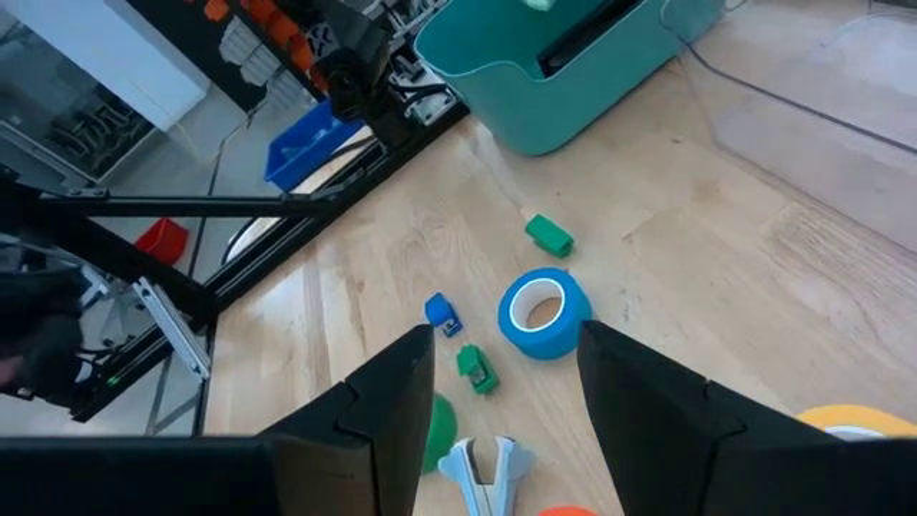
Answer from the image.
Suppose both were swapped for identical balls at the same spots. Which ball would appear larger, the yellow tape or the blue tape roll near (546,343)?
the yellow tape
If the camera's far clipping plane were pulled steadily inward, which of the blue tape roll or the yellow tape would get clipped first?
the blue tape roll
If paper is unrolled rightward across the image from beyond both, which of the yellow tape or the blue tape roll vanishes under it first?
the blue tape roll
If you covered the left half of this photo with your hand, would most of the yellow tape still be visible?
yes
